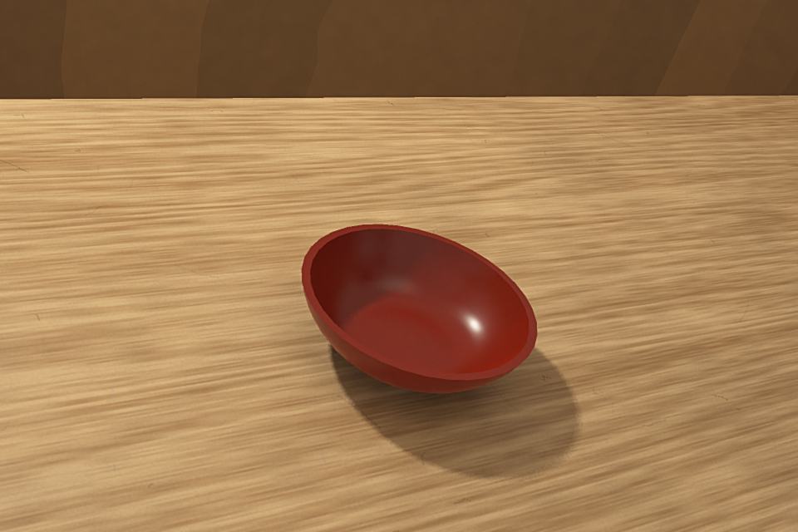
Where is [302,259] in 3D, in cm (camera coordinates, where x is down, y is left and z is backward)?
(-0.2, 3.7, -41.5)

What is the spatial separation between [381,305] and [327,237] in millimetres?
33

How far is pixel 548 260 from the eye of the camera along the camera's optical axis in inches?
18.32

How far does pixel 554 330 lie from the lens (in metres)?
0.424

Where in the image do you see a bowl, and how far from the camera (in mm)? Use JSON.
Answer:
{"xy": [416, 308], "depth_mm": 403}

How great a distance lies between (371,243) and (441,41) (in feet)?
1.281

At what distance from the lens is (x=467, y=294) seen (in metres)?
0.405

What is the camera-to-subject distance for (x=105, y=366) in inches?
13.32

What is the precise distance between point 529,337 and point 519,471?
47 millimetres

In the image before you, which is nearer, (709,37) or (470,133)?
(470,133)

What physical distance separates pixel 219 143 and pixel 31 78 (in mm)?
214

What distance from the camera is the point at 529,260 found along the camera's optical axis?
0.461 meters

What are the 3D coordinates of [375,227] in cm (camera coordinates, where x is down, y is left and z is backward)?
(-1.4, 0.9, -40.3)

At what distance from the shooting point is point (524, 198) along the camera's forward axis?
1.656 ft

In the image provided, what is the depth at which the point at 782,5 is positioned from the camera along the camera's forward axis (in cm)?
92.6

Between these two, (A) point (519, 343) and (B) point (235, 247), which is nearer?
(A) point (519, 343)

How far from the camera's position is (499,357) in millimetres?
378

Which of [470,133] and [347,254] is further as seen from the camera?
[470,133]
